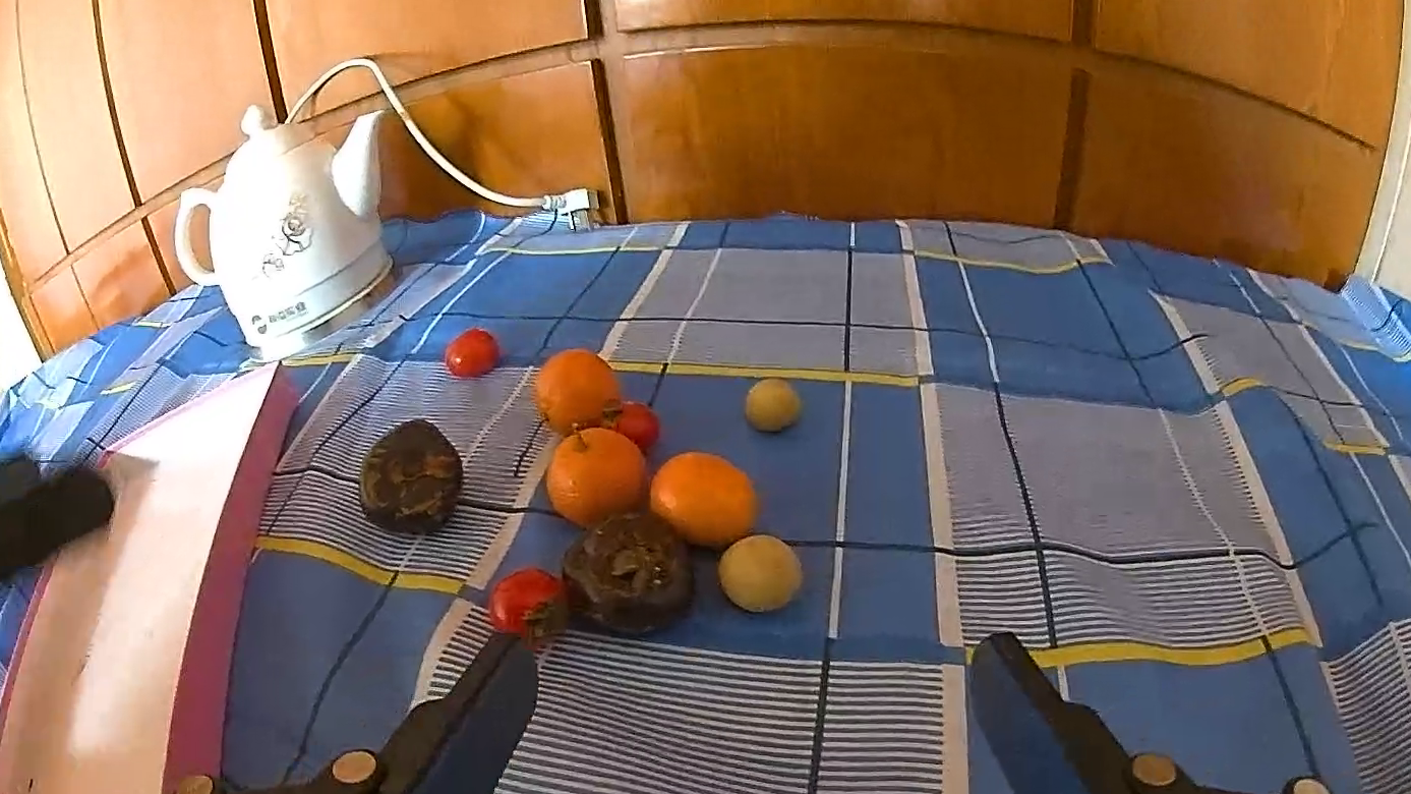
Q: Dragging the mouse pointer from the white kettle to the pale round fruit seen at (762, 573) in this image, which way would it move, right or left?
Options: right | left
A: right
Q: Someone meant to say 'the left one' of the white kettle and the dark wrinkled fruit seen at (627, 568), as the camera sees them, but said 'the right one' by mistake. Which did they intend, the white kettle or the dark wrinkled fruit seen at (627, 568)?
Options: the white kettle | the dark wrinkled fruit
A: the white kettle
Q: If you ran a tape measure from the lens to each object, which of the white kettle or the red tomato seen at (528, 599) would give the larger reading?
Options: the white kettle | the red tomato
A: the white kettle
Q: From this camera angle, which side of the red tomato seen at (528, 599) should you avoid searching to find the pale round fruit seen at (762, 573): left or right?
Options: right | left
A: left
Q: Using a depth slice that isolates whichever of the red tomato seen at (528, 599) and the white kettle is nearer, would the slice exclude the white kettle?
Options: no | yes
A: yes
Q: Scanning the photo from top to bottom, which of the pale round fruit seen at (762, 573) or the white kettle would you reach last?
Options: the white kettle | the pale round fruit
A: the pale round fruit
